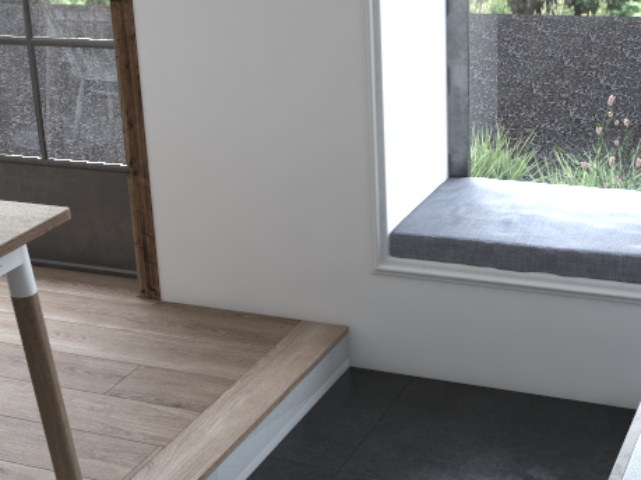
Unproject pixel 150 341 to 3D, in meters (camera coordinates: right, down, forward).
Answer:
(-0.53, 0.32, 3.85)

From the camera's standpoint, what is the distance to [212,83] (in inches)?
149

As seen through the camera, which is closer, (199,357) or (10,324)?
(199,357)

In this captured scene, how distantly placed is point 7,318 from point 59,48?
3.04 feet

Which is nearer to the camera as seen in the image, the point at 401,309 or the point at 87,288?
the point at 401,309

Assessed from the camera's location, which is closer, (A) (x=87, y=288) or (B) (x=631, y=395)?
(B) (x=631, y=395)

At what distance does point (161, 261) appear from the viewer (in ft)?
13.4

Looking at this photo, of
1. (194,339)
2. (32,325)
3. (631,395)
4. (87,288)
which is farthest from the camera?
(87,288)

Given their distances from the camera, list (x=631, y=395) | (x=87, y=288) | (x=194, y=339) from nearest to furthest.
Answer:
(x=631, y=395) → (x=194, y=339) → (x=87, y=288)

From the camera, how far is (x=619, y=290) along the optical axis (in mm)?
3480

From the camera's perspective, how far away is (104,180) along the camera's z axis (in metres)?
4.27

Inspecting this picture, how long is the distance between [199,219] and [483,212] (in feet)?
2.99

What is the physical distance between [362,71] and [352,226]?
1.59 ft

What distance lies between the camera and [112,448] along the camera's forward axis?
3222mm

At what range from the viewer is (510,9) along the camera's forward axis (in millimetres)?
3945

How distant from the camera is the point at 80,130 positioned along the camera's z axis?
13.9 feet

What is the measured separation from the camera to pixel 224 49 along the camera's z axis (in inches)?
147

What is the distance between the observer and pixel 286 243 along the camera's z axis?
387 centimetres

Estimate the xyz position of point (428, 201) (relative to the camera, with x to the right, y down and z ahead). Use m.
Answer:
(0.34, -0.12, 3.97)

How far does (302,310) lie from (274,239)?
0.25 meters

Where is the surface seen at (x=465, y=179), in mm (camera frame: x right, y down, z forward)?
(488, -205, 4158)

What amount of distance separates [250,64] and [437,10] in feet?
2.17

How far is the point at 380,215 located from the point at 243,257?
51cm
